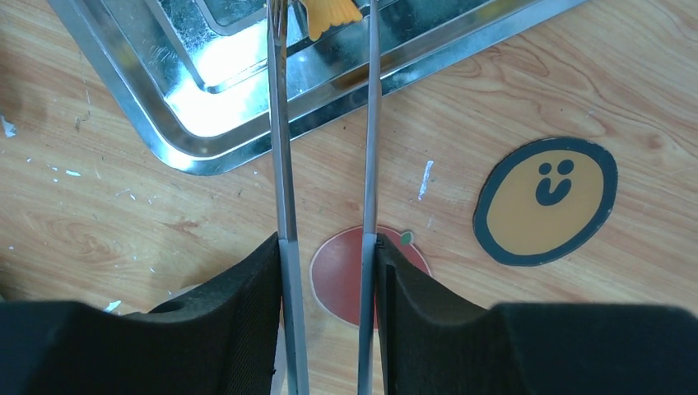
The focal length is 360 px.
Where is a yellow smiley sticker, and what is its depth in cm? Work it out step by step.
Pixel: (551, 185)
Opposite edges: (485, 250), (605, 149)
Apparent size = sqrt((605 - 485)**2 + (250 - 149)**2) = 157 px
True size ~ 9.2 cm
Depth = focal length * true size / apparent size = 360 * 9.2 / 157 = 21.1 cm
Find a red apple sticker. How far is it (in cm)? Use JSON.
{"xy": [335, 263], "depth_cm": 24.1}
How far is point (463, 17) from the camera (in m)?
0.184
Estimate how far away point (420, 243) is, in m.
0.234
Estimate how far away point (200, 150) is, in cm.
20.8
